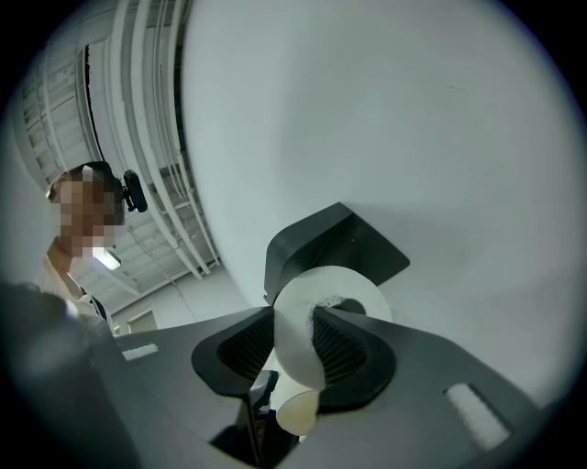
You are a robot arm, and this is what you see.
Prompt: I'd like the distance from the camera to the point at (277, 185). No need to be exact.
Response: 18 centimetres

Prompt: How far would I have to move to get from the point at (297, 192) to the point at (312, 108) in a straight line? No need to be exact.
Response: 9 centimetres

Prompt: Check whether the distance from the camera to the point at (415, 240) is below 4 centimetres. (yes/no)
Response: No

